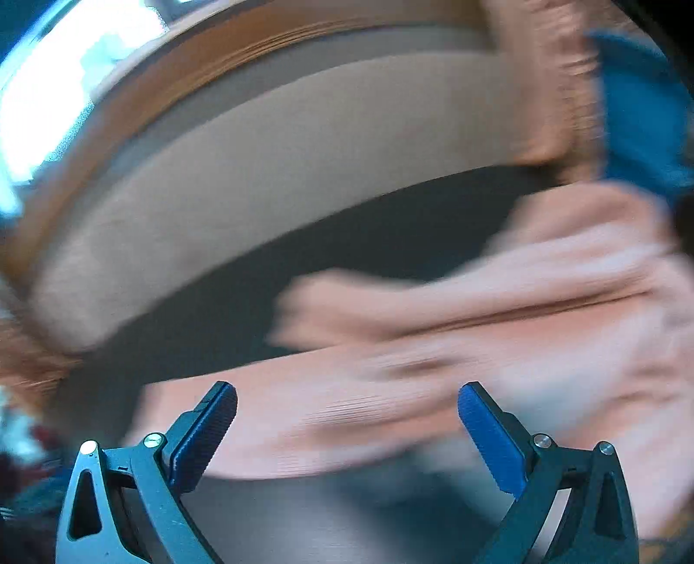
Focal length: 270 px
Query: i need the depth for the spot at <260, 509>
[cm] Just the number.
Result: 17
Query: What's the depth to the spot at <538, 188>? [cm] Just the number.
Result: 32
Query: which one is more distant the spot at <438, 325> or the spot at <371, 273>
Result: spot at <371, 273>
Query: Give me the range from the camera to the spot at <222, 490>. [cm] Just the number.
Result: 18
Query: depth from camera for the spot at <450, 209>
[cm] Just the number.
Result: 34
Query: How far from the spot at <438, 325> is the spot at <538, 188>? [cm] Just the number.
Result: 31
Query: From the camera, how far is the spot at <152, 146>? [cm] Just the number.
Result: 31
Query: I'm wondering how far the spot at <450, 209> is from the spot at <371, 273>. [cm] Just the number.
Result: 16
